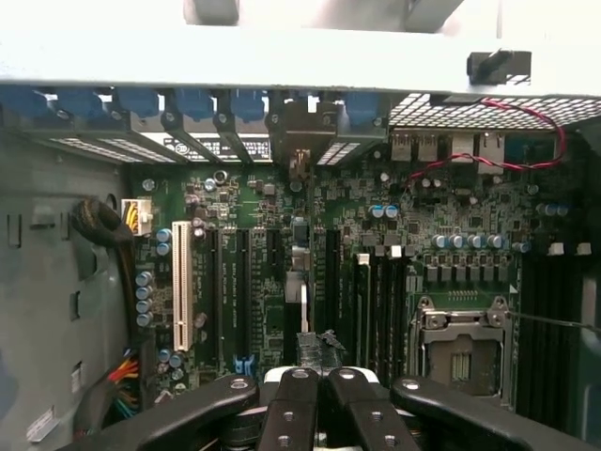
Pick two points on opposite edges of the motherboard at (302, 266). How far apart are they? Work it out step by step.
True size ≈ 27.3 cm
Endpoints: (136, 263), (520, 272)
Size in pixels = √((520 − 136)² + (272 − 263)²) = 384 px
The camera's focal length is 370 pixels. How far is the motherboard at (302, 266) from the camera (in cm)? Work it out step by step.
Distance from the camera = focal length × true size / size in pixels = 370 × 27.3 / 384 = 26.3 cm
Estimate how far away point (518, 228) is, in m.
0.265
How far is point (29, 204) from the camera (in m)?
0.158
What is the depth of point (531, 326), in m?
0.268
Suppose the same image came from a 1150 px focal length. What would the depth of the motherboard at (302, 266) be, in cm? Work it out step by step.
Distance from the camera = focal length × true size / size in pixels = 1150 × 27.3 / 384 = 81.8 cm
